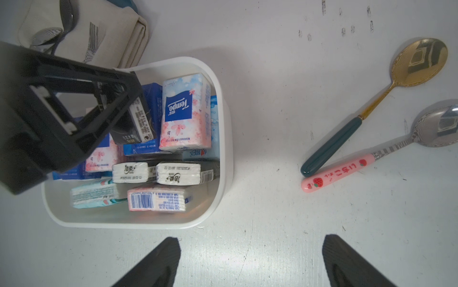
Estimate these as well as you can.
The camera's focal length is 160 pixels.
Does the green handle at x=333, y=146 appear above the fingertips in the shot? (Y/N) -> Y
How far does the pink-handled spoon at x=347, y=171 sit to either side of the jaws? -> 0.118 m right
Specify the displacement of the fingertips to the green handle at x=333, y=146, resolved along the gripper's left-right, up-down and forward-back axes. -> 0.106 m right, 0.007 m up and 0.107 m forward
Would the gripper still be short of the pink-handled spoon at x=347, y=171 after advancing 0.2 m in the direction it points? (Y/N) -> N
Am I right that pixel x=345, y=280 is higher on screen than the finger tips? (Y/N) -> N
